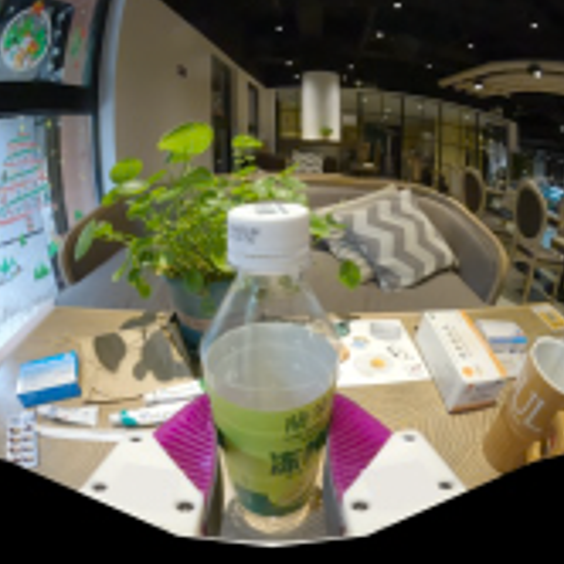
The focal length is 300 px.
The spot at (242, 385) lies at a distance from the upright bottle located at (270, 375) of about 1.0 centimeters.
The upright bottle located at (270, 375) lies at roughly 9.3 centimeters from the camera.
By my estimate, the spot at (120, 141) is 143.0 centimeters from the camera.
Of the two, the spot at (242, 385) and the spot at (429, 266), the farther is the spot at (429, 266).
The camera sees the spot at (232, 202) at a depth of 31.7 centimeters.
The depth of the spot at (477, 300) is 97.5 centimeters.
Relative to the camera, the spot at (195, 327) sits at a depth of 38.3 centimeters.
